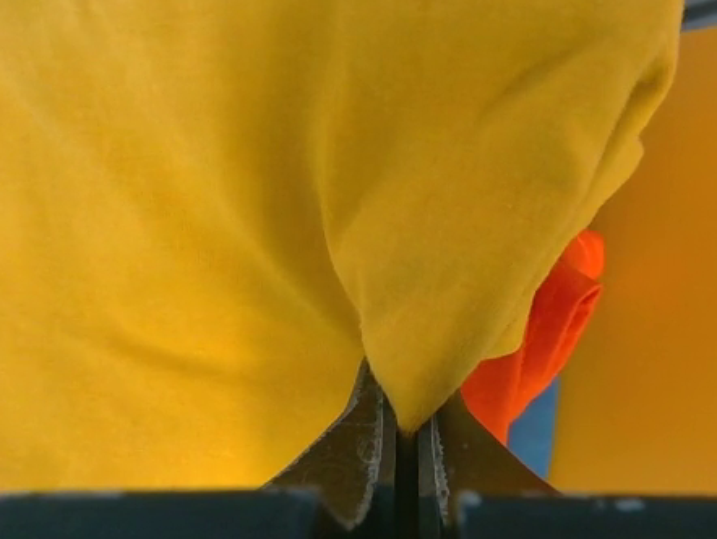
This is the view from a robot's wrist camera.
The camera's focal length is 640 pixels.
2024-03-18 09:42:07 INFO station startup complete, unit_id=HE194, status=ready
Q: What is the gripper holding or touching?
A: a piece of yellow fabric
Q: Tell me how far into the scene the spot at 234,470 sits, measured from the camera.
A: 16.9 centimeters
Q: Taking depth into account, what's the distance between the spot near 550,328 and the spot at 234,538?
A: 24.8 centimeters
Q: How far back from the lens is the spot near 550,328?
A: 26.5 centimeters
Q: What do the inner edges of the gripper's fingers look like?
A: They look worn and scuffed, with pale, rough marks along them.
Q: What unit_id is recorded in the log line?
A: HE194
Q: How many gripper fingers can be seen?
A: two
